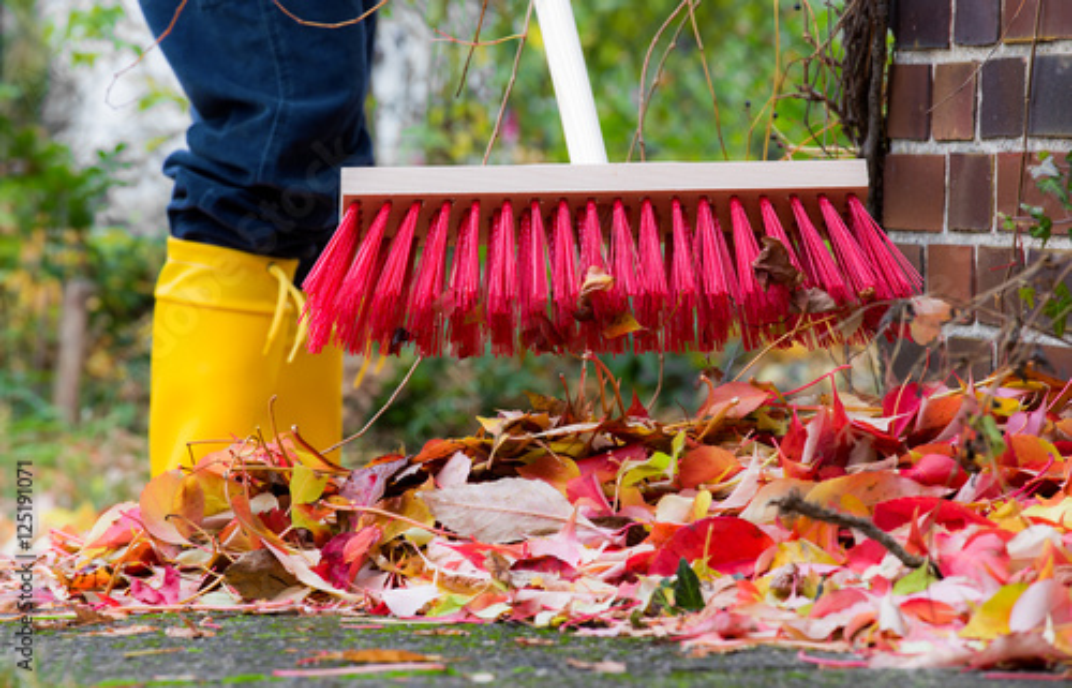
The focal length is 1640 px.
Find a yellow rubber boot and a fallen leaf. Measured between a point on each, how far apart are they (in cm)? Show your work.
Yellow rubber boot: pixel (232, 356), depth ≈ 152.9 cm
Fallen leaf: pixel (504, 511), depth ≈ 116.9 cm
Offset in the image plane ≈ 28.2 cm
Depth offset = 152.9 - 116.9 = 36.0 cm
Straight-line distance = sqrt(offset in the image plane^2 + depth offset^2) = sqrt(28.2^2 + 36.0^2) = 45.7 cm
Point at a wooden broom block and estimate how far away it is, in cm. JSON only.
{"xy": [599, 185], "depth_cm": 135.0}
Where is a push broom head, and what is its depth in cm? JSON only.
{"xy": [601, 260], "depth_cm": 130.2}
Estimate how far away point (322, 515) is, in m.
1.20
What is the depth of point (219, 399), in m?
1.52
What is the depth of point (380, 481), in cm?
121.1
